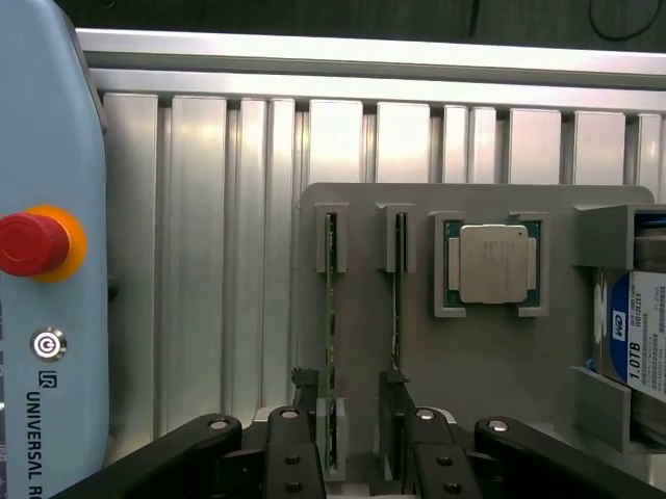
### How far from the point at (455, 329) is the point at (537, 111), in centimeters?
13.9 cm

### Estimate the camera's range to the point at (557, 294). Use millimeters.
238 mm

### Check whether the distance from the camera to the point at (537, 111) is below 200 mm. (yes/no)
No

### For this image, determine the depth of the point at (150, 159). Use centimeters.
23.6 cm

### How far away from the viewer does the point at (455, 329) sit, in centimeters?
23.6 cm

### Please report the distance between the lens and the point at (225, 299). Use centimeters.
24.1 cm

